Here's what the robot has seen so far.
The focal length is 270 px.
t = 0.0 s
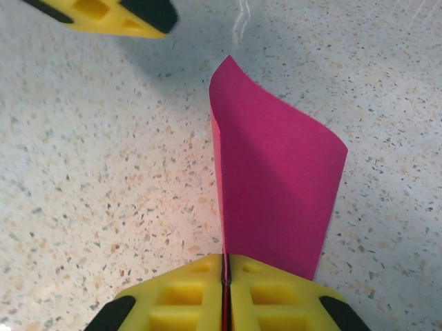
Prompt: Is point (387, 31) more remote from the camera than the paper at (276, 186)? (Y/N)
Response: Y

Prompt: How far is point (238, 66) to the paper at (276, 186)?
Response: They're about 0.111 m apart.

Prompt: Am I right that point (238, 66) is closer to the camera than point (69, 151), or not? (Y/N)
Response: N

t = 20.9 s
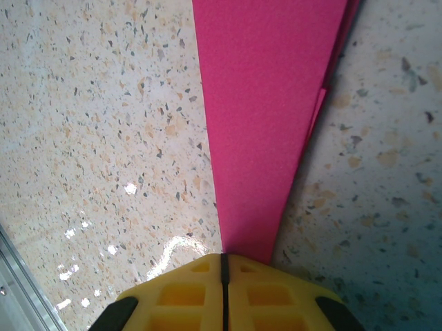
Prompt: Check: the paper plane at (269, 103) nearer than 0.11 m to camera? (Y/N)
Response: Y

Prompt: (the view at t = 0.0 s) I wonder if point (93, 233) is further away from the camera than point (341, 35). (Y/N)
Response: N

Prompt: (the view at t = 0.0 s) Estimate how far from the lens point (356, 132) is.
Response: Somewhere near 0.176 m.

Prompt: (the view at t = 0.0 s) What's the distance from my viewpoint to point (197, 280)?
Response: Roughly 0.070 m from the viewpoint.

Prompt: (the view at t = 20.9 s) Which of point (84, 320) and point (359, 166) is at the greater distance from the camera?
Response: Point (84, 320) is more distant.

